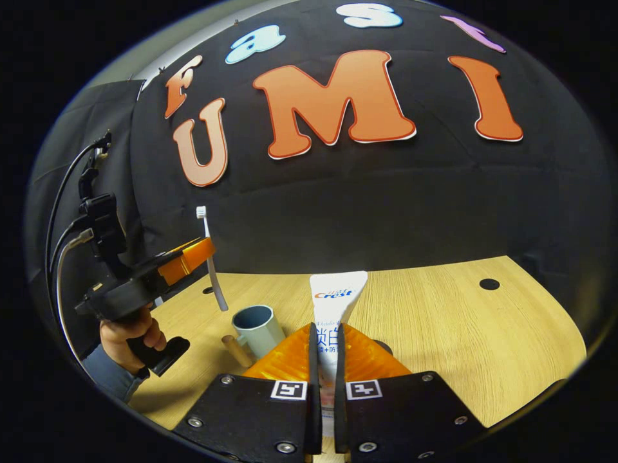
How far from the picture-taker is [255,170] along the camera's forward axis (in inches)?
22.11

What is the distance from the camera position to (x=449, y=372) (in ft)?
0.564

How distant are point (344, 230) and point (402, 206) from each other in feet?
0.554

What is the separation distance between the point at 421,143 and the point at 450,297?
393mm

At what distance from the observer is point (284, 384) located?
0.060 meters

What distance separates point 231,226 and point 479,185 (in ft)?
2.478

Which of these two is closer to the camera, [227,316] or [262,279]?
[227,316]

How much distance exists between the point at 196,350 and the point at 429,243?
63.4cm

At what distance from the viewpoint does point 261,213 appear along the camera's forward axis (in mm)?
614

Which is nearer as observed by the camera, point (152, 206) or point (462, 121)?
point (462, 121)

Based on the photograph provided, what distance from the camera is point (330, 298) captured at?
153 mm

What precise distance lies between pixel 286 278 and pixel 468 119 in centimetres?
72.6

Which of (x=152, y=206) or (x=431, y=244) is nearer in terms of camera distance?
(x=431, y=244)

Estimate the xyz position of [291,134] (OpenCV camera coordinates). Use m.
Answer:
(-0.048, -0.285, 0.476)

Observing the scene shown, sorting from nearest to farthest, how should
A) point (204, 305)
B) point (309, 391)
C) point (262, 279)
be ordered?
1. point (309, 391)
2. point (204, 305)
3. point (262, 279)

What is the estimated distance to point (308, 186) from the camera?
52.6 cm

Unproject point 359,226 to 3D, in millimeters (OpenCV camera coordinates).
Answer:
(131, -16, 523)

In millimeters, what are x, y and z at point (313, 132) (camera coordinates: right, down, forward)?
(8, -277, 456)

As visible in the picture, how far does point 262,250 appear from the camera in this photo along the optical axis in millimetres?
670

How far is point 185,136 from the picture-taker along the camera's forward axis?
1.998 ft

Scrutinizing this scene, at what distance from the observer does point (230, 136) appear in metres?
0.544

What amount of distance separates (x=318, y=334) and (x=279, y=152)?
51.1 centimetres

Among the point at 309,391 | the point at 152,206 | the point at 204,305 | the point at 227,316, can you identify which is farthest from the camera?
the point at 152,206
